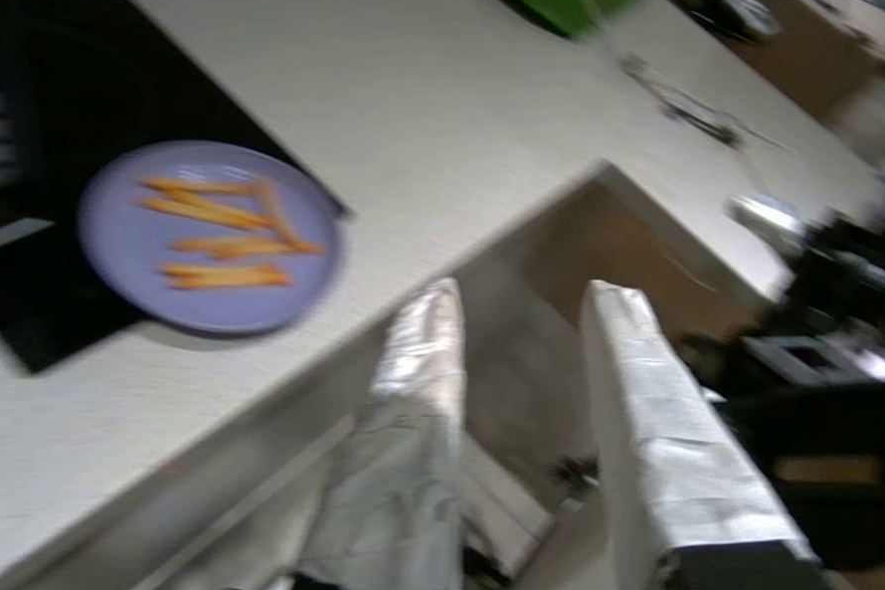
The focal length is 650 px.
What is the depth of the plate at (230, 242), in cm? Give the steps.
Actual size: about 21.6 cm
Opposite edges: (81, 198), (334, 273)
Apparent size = sqrt((334 - 81)^2 + (273 - 198)^2) = 264 px
Distance from the camera = focal length * actual size / apparent size = 650 * 21.6 / 264 = 53.2 cm
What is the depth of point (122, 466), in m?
0.43
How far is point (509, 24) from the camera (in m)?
0.95
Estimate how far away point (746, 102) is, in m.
1.08
